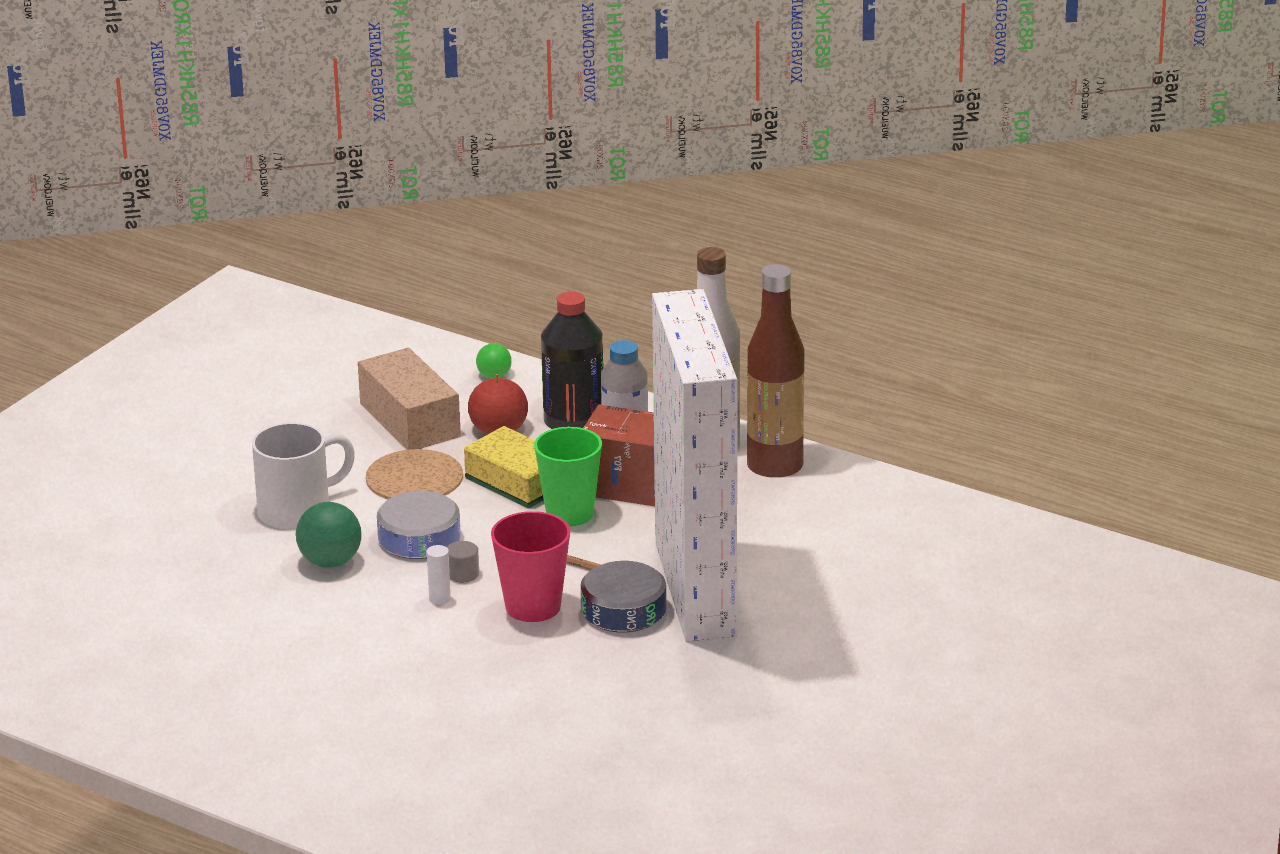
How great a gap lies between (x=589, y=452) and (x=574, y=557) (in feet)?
0.42

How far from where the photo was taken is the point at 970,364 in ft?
18.80

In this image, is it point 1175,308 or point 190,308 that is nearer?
point 190,308

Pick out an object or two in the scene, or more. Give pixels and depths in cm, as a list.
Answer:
- can (623,596): 344.1 cm
- bottle (775,382): 364.0 cm

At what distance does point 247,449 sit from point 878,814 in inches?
36.31

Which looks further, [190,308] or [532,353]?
[532,353]

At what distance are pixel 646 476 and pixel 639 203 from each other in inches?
104.50

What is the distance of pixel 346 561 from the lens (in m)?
3.54

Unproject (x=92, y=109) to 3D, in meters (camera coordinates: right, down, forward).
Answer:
(-0.949, -0.550, 6.065)

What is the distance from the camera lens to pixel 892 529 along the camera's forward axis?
11.834 ft

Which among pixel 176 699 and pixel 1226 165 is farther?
pixel 1226 165

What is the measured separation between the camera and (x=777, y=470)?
12.121 feet

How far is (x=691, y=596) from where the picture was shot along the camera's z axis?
3407mm

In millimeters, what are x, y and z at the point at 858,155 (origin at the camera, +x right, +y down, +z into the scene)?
(399, -496, 6387)

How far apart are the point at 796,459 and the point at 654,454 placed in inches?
8.84

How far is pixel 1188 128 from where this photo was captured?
648.6cm

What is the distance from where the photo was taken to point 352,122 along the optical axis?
616.8 centimetres

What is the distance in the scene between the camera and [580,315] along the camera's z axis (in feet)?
12.27
